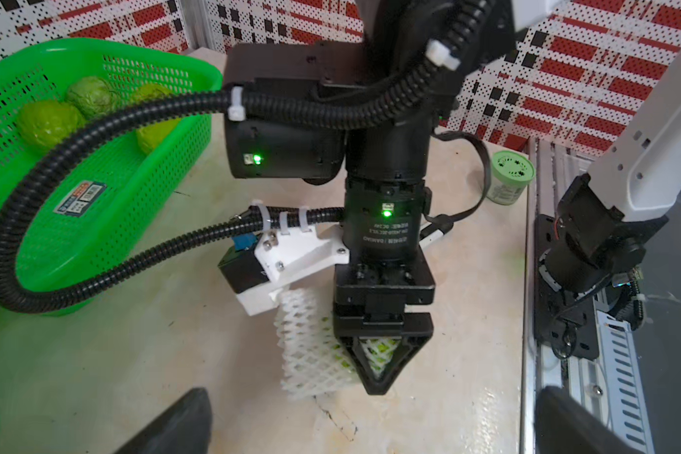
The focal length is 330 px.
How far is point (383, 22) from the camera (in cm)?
14.9
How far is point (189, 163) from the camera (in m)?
0.468
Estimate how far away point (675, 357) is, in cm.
39.6
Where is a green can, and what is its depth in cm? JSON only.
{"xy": [514, 171], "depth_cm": 50.2}
